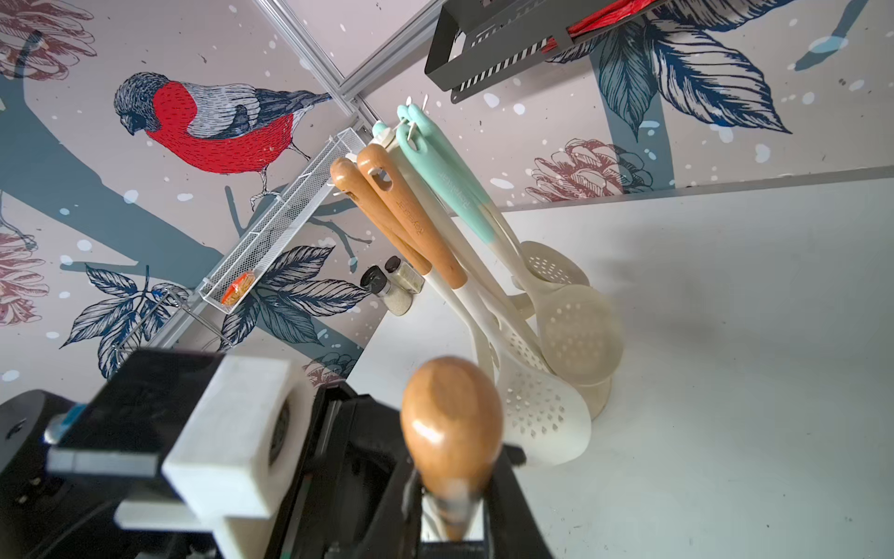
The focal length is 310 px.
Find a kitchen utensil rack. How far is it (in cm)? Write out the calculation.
Pixel: (265, 239)
Endpoints: (210, 304), (358, 135)
Size in pixels = sqrt((358 - 210)^2 + (304 - 135)^2) = 225 px
Physical size ≈ 44.8 cm
Distance = focal length * physical size / size in pixels = 310 * 44.8 / 225 = 61.7 cm
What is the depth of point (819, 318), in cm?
34.6
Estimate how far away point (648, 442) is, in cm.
37.2
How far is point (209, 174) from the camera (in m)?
0.645
